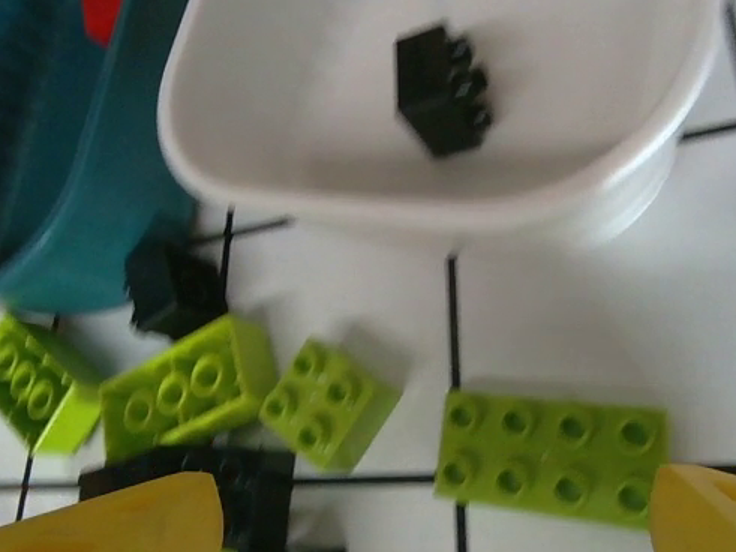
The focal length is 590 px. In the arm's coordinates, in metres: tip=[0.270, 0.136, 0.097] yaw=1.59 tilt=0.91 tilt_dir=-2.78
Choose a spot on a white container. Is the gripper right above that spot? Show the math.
White container: pixel (588, 14)
Spot straight below the gripper: (545, 504)
Error right in the image ≈ 0.030 m
Error up in the image ≈ 0.162 m
Image right, in the arm's axes = (cos(yaw), sin(yaw)) = (cos(1.59), sin(1.59)) = (-0.019, 1.000)
Image up, in the arm's axes = (-sin(yaw), cos(yaw)) = (-1.000, -0.019)
Move = error right × image right + error up × image up = 0.030 × (-0.019, 1.000) + 0.162 × (-1.000, -0.019) = (-0.163, 0.027) m
New position = tip + move = (0.270, 0.136) + (-0.163, 0.027) = (0.107, 0.163) m
Length of the move = √((-0.163)² + 0.027²) = 0.165 m
Lined up (within 0.02 m)? 0.165 ≥ 0.02, so no
